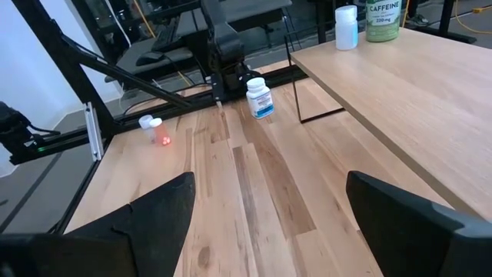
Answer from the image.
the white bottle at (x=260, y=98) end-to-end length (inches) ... 3.6
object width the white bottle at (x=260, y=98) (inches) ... 2.2
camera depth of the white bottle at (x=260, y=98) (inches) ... 21.4
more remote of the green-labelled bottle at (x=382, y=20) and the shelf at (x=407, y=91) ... green-labelled bottle
